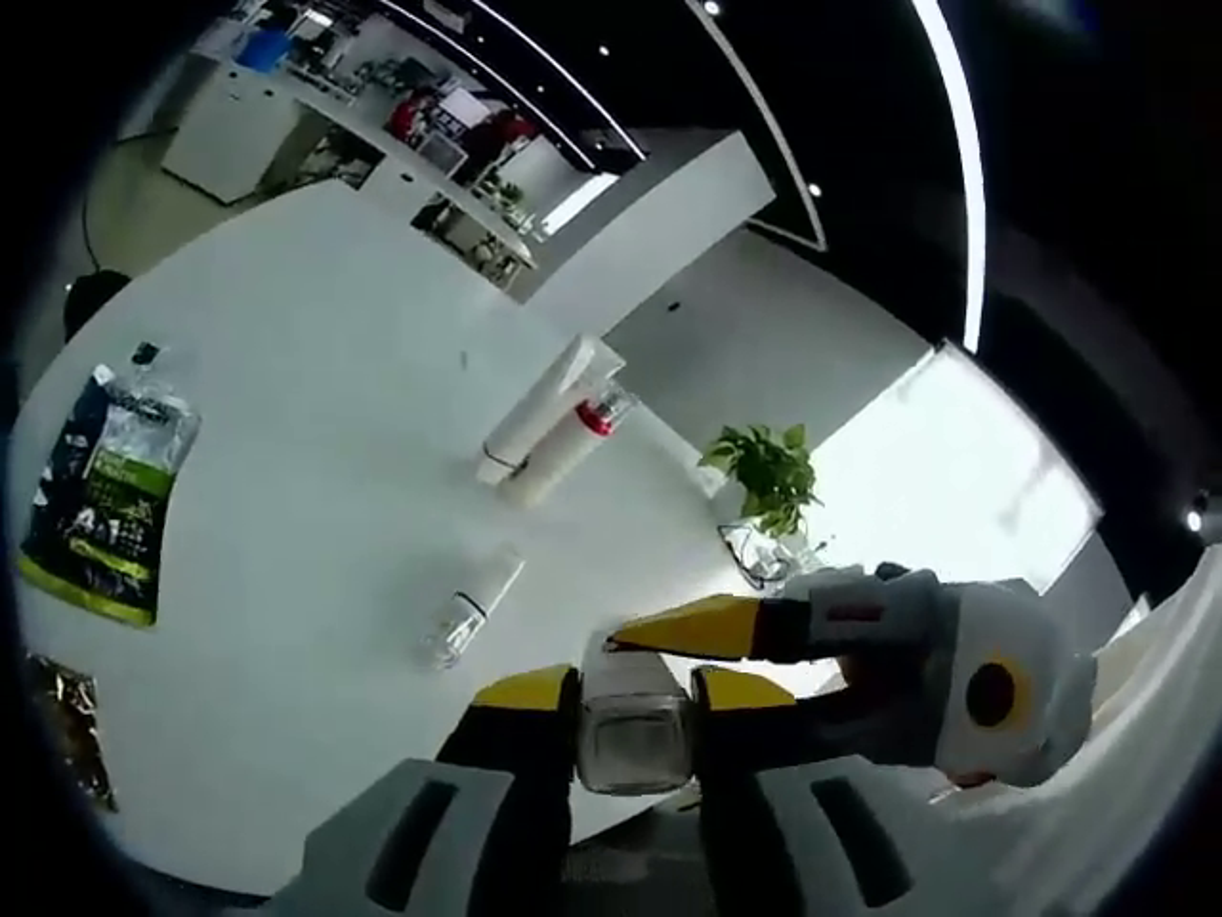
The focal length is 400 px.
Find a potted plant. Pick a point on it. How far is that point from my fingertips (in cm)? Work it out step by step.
Where the fingertips would meet: pixel (622, 638), depth ~ 12.4 cm
Potted plant: pixel (770, 469), depth ~ 114.5 cm
Ahead = object depth - fingertip depth = 114.5 - 12.4 = 102.1 cm
Right of the fingertips ~ 41.7 cm
Down from the fingertips ~ -9.1 cm
Distance = sqrt(ahead**2 + right**2 + down**2) = sqrt(102.1**2 + 41.7**2 + (-9.1)**2) = 110.7 cm
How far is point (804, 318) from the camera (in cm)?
276.8
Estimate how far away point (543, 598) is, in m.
0.351
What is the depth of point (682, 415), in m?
3.075
